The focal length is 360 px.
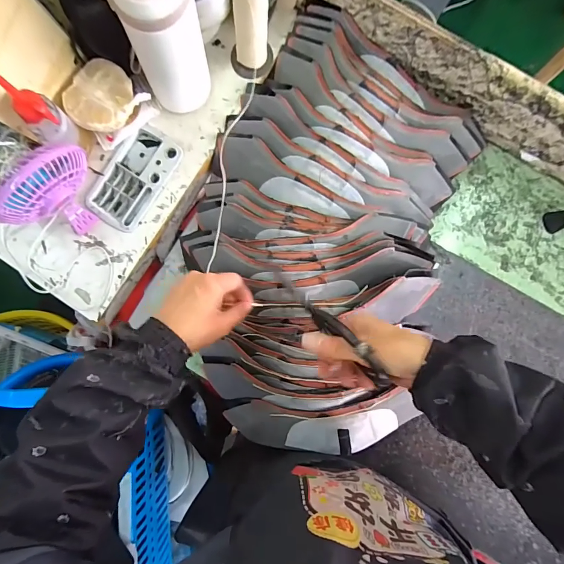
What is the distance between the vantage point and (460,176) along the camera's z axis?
571mm

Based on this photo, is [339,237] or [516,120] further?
[516,120]

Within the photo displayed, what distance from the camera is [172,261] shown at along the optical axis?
1.753 feet

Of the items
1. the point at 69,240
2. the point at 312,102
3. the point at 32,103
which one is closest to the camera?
the point at 32,103

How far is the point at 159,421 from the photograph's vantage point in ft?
1.83

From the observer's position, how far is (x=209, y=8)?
1.628 ft

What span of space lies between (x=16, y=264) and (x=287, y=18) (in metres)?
0.53

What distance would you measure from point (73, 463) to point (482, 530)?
527 mm

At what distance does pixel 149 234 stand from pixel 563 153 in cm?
57.7

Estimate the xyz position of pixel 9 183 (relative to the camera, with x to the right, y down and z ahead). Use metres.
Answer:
(-0.298, -0.106, 0.375)

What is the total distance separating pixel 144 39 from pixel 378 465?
23.49 inches

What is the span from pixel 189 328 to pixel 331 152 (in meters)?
0.32

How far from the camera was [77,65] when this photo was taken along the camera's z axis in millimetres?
476

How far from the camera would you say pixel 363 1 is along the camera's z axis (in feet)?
1.64

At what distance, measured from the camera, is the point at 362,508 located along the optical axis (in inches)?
11.28

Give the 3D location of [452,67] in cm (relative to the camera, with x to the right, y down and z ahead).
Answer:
(21.5, -27.1, 51.5)

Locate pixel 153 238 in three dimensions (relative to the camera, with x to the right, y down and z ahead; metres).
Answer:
(-0.187, -0.060, 0.507)

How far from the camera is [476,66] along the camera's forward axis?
1.636 feet

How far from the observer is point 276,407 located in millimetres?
452

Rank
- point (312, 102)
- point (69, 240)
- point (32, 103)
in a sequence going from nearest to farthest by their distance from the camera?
point (32, 103) → point (69, 240) → point (312, 102)

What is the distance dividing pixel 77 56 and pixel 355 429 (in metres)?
0.59

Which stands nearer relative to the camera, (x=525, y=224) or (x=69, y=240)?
(x=69, y=240)

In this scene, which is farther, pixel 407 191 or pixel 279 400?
pixel 407 191
